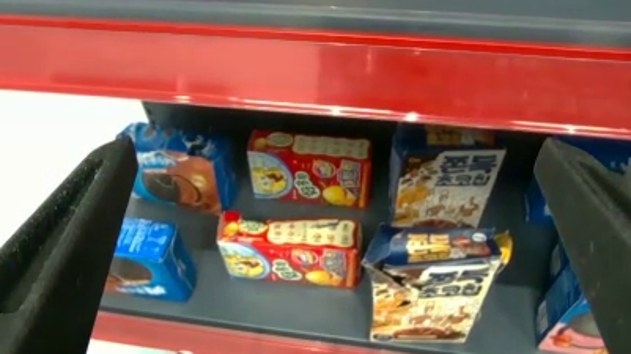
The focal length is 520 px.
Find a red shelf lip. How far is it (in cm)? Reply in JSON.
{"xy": [296, 52], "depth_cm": 23.5}
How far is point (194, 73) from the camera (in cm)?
24.9
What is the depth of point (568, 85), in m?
0.222
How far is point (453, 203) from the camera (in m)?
0.562
